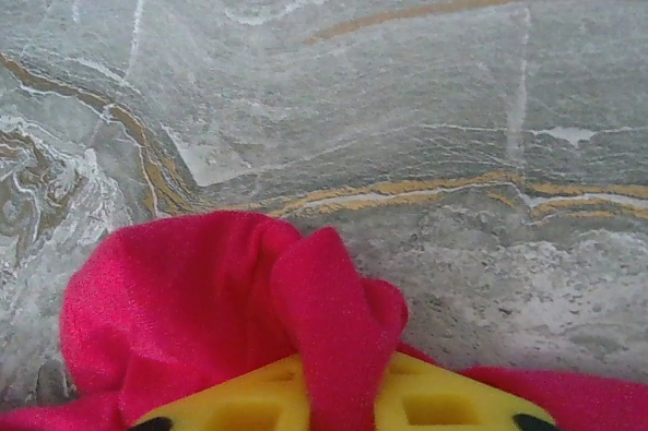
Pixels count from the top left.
The gap from the gripper tips to the t-shirt at [331, 330] is around 0.02 metres.
